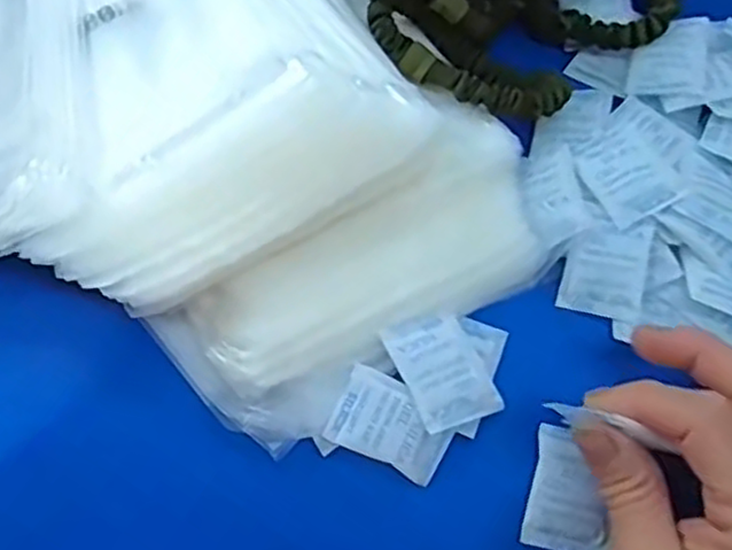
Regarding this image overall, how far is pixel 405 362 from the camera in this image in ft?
1.01

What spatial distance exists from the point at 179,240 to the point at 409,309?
0.10 metres

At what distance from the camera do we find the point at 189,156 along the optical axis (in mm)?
307

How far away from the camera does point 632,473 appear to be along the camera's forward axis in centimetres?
25.8

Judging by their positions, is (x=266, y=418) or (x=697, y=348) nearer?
(x=697, y=348)

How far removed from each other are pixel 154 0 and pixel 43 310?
14.9 cm

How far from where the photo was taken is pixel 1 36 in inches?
14.03

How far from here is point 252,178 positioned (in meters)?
0.30

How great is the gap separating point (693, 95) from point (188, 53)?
0.739ft

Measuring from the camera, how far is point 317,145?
0.30 metres

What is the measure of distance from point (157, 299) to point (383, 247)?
0.316 ft

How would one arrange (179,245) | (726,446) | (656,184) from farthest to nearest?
(656,184), (179,245), (726,446)

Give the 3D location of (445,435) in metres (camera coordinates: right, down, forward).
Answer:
(0.031, 0.063, 0.303)

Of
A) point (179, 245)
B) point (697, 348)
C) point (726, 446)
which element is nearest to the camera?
point (726, 446)

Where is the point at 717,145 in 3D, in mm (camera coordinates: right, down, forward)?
(153, -56, 345)

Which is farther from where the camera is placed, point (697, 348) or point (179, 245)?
point (179, 245)

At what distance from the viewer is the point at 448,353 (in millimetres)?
310

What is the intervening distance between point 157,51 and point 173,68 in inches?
0.58

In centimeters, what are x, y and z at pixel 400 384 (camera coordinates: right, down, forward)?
(1.4, 4.4, 30.8)

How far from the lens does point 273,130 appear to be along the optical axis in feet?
1.00

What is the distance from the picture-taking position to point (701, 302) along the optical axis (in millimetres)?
312

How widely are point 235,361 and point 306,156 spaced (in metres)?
0.09

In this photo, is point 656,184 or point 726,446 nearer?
point 726,446
